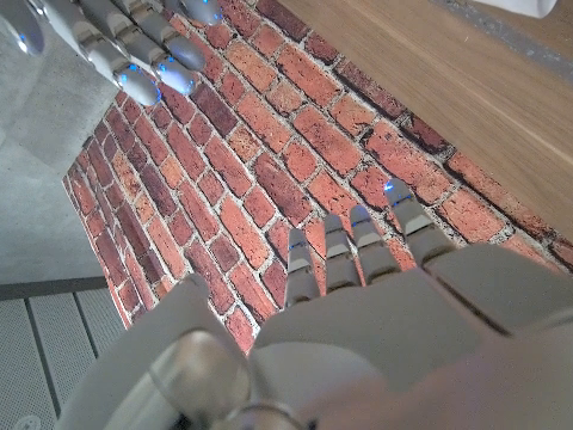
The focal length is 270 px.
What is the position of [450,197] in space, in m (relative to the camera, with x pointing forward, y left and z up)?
(0.460, -0.284, 0.027)

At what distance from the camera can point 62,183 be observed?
979 millimetres

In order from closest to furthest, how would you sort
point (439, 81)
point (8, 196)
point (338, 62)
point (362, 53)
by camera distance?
point (439, 81), point (362, 53), point (338, 62), point (8, 196)

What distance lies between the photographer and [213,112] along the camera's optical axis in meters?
0.711

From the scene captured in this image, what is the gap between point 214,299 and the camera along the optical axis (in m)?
0.636

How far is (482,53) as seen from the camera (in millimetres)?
263

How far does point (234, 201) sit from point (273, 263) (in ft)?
0.572

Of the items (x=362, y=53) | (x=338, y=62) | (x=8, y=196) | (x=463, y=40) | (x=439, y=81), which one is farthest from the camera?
(x=8, y=196)

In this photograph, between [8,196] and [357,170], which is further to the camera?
[8,196]

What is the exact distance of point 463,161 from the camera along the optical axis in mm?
463

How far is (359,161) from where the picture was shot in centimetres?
53.5

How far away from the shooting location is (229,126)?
683mm

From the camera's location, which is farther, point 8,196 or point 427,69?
point 8,196

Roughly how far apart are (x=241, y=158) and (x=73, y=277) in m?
1.319

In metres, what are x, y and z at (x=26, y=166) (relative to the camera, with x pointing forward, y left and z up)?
(0.921, 0.891, 0.151)

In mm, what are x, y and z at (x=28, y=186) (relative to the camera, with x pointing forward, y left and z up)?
(970, 936, 92)

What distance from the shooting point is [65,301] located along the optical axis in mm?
1337

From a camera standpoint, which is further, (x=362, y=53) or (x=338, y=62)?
(x=338, y=62)

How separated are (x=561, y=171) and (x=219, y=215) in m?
0.600

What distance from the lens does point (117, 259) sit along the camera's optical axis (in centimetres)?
80.4

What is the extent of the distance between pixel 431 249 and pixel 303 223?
465mm

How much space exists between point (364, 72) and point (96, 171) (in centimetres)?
88.6

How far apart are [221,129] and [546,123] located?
0.615m
